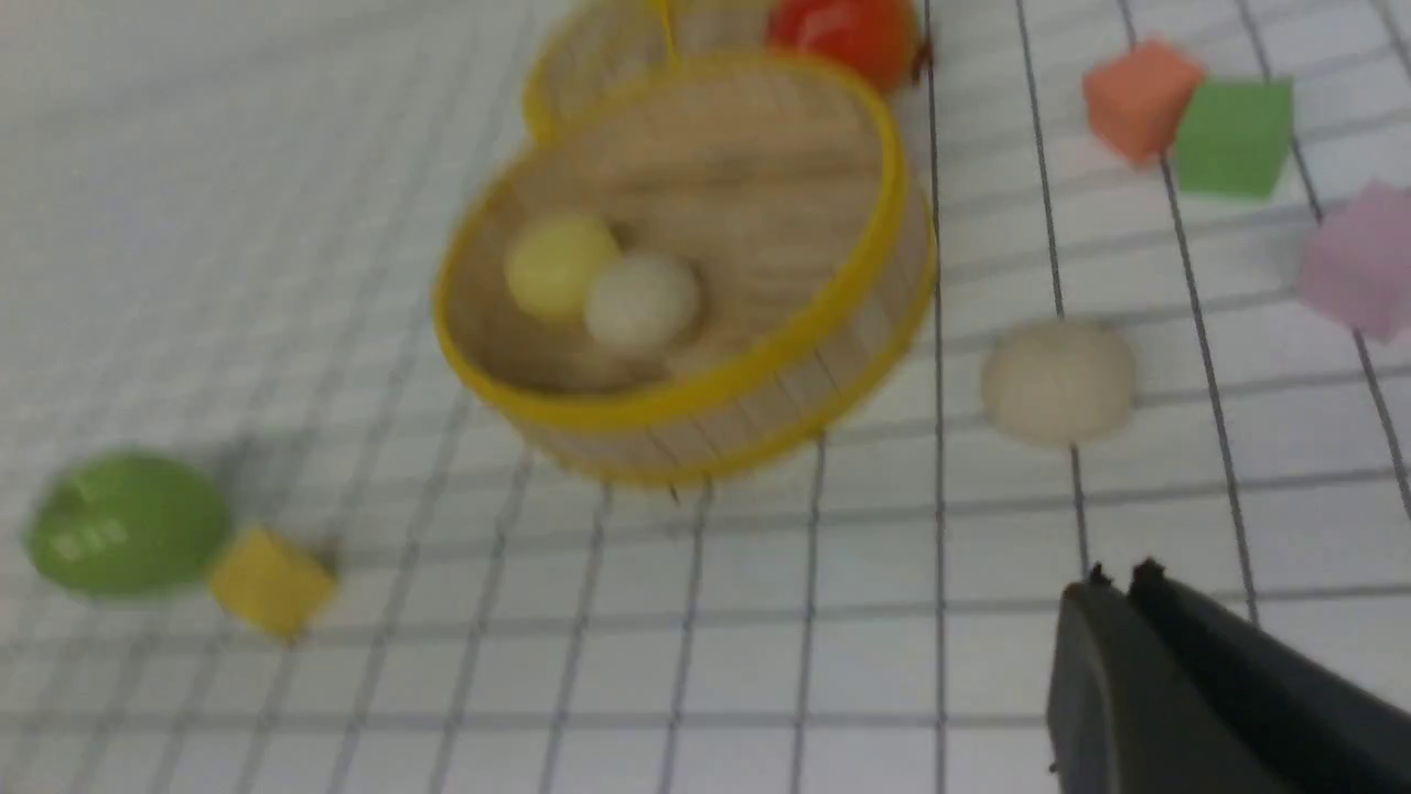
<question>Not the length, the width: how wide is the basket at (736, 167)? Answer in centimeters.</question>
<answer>19.7 cm.</answer>
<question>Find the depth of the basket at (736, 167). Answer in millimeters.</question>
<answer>487 mm.</answer>
